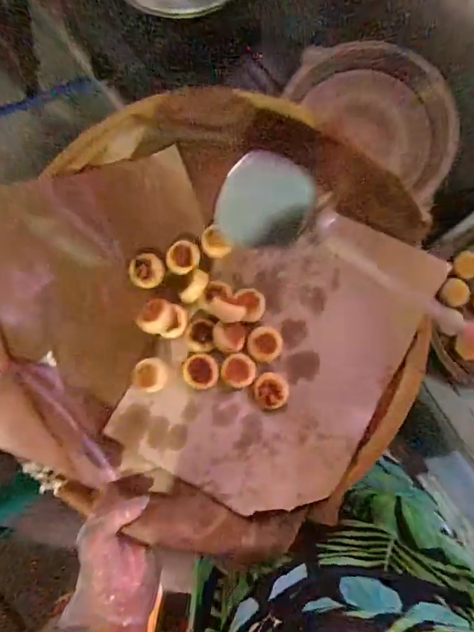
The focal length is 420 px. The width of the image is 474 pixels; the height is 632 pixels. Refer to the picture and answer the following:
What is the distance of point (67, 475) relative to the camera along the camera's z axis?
467mm

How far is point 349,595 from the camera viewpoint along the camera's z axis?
0.349 m

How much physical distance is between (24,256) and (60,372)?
140 mm

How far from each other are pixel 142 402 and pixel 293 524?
0.699 ft

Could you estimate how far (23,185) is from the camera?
46.6 centimetres

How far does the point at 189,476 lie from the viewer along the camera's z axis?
484 mm

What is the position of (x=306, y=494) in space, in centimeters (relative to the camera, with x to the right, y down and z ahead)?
(7.9, 20.3, 48.4)

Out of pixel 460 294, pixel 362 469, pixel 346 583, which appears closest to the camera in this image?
pixel 346 583

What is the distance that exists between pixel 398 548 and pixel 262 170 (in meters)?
0.390

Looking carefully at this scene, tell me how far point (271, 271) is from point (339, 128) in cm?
29.5

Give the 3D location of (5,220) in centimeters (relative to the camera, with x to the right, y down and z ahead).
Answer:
(-25.1, -10.3, 46.0)

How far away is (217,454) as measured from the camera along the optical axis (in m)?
0.492

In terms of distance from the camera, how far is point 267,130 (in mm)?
520

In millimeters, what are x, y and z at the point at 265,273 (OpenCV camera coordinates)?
(35, -52, 513)

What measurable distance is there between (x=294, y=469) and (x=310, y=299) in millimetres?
201

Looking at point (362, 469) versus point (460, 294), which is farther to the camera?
point (460, 294)

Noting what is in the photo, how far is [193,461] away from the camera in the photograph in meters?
0.488

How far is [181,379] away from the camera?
1.633 ft

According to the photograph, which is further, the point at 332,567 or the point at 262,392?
the point at 262,392

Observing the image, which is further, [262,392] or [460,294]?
[460,294]

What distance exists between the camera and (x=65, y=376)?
0.504 m

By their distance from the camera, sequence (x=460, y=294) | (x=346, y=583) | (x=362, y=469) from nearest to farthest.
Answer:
1. (x=346, y=583)
2. (x=362, y=469)
3. (x=460, y=294)

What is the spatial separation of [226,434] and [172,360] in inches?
4.25
